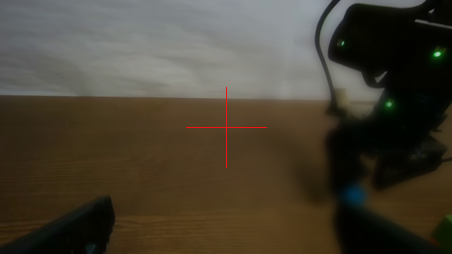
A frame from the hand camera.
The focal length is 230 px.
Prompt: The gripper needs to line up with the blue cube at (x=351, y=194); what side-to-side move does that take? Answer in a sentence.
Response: The left-right offset of the blue cube at (x=351, y=194) with respect to the end effector is 17.0 cm right.

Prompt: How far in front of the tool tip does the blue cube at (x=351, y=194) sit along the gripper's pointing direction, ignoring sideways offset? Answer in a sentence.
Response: Moving straight along its axis, the tool tip reaches the level of the blue cube at (x=351, y=194) after 18.3 cm.

